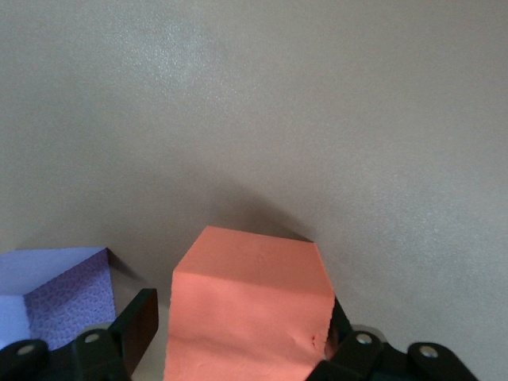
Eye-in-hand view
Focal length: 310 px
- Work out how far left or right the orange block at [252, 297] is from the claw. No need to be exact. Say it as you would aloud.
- Right by one centimetre.
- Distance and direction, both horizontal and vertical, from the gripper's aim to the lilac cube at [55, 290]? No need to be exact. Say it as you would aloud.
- Left by eight centimetres; up by two centimetres.
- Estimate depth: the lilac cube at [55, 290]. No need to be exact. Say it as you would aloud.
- Fourteen centimetres.
